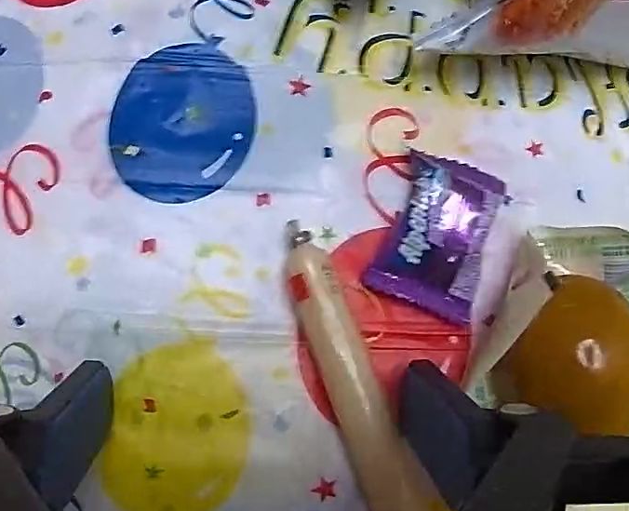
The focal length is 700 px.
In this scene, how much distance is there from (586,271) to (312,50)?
93mm

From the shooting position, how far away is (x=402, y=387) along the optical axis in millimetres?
154

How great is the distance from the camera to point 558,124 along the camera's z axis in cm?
18.9

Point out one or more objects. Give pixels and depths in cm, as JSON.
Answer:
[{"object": "packed brown egg", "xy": [582, 356], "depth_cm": 14.8}, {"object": "purple candy", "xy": [437, 230], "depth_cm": 17.3}, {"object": "pale sausage stick", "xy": [352, 388], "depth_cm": 16.1}]

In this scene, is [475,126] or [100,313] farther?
[475,126]

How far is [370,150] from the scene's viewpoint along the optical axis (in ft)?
0.59

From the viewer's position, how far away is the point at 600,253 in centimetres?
16.1

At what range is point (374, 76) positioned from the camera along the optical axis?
186 millimetres

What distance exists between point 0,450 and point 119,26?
0.13 m

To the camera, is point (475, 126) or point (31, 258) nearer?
point (31, 258)

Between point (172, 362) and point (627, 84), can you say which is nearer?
point (172, 362)

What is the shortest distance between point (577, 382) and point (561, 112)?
8.2 cm

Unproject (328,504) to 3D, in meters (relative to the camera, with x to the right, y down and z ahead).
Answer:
(0.004, 0.060, 0.161)

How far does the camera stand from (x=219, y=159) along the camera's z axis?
17.6cm

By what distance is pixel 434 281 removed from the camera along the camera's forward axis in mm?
172

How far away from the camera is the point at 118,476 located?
15.7 centimetres

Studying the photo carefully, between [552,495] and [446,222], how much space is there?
10.0 cm

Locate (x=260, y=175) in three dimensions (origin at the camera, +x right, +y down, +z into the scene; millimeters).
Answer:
(-13, -20, 176)
